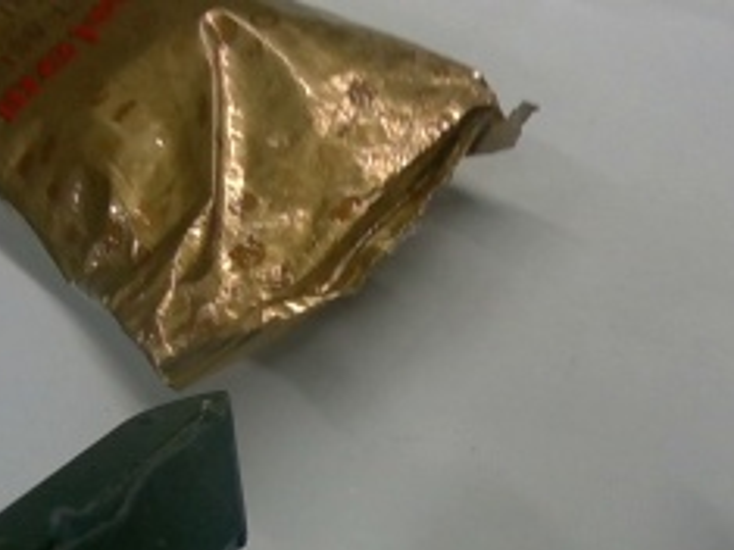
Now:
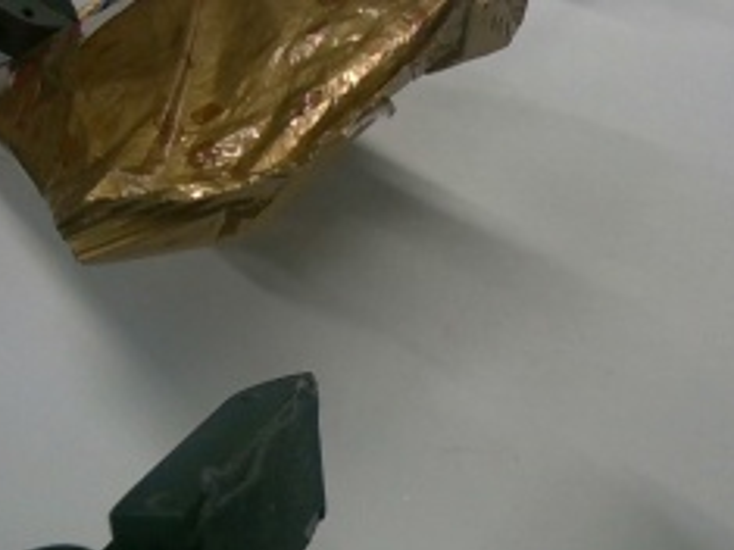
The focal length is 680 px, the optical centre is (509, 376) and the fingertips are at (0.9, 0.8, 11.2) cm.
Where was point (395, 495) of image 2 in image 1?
[333, 493]
